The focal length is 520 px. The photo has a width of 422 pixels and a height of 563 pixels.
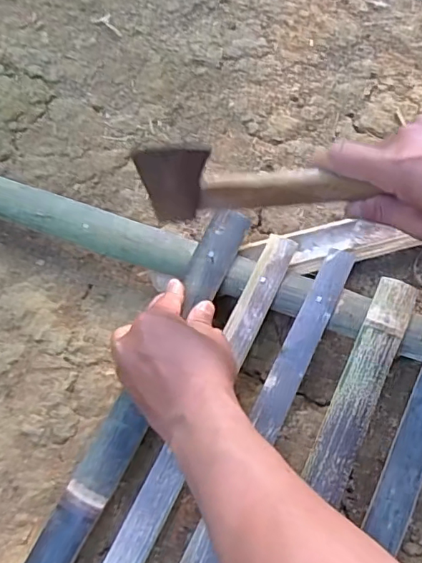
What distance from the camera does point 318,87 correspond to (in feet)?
1.88

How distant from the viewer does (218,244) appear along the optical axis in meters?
0.48

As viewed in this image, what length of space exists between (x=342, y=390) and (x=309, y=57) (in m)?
0.39

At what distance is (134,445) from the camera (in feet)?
1.44

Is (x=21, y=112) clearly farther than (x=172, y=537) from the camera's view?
Yes

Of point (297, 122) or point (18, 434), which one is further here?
point (297, 122)

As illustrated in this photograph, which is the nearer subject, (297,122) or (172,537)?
(172,537)

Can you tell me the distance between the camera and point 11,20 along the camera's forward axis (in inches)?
26.89

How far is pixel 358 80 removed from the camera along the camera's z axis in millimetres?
567

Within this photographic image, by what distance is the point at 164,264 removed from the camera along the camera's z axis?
495 millimetres

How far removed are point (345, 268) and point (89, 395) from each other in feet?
0.84

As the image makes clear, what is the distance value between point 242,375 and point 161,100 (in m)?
0.33

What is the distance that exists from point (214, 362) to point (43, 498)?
205 mm

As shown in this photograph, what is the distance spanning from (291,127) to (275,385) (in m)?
0.28

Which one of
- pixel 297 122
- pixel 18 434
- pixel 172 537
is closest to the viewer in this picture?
pixel 172 537

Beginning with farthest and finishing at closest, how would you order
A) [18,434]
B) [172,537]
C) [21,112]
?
[21,112]
[18,434]
[172,537]

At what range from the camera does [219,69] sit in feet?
1.97

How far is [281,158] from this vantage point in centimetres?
54.4

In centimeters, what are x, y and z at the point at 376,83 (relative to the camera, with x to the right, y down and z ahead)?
(18.7, -21.9, 56.0)

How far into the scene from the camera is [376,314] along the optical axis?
429 millimetres

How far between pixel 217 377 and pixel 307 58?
40.3 centimetres

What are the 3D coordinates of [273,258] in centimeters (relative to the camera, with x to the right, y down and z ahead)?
(6.1, -2.1, 47.1)

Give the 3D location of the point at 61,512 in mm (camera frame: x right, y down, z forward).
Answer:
(-108, 177, 425)
